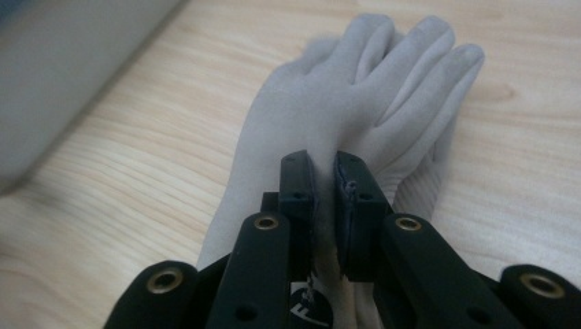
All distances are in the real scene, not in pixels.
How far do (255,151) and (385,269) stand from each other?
0.059m

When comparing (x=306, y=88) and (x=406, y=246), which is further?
(x=306, y=88)

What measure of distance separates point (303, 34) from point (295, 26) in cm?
1.3

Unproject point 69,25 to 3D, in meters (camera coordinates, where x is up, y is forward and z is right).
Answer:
(0.094, 0.200, -0.149)

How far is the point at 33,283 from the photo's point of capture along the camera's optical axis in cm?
17.4

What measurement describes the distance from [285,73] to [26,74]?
17.9 centimetres

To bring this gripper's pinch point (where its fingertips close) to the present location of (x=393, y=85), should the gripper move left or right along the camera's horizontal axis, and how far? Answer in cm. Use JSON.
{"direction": "right", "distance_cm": 3.2}

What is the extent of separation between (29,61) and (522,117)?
0.972 ft

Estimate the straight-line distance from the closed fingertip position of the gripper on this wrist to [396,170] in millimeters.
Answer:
37

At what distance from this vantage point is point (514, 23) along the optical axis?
19.2 cm

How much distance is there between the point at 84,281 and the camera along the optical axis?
0.168 meters

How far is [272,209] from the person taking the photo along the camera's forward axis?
0.280 ft

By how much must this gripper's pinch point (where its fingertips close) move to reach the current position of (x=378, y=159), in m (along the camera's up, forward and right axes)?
(0.008, 0.002, 0.025)

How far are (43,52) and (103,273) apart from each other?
0.147 m

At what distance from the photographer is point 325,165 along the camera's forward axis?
9.9 centimetres

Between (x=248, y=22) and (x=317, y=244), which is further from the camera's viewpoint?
(x=248, y=22)

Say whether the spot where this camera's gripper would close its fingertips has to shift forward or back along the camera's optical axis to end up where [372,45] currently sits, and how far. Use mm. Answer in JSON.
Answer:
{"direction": "forward", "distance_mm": 23}

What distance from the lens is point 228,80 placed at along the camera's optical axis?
0.723ft

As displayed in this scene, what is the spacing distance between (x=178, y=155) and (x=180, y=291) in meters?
0.155

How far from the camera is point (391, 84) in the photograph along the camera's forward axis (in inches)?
4.60

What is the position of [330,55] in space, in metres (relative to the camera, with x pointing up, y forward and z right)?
(0.049, 0.134, 0.018)

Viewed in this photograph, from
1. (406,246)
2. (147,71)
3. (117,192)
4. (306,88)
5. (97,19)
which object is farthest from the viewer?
(147,71)

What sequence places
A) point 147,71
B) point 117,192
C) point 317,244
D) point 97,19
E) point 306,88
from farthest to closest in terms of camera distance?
point 147,71 → point 97,19 → point 117,192 → point 306,88 → point 317,244

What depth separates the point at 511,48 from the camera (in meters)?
0.183

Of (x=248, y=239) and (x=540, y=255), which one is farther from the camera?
(x=540, y=255)

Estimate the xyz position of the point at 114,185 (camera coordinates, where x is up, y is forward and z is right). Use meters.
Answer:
(-0.014, 0.196, -0.116)

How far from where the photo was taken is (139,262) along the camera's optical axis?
167 millimetres
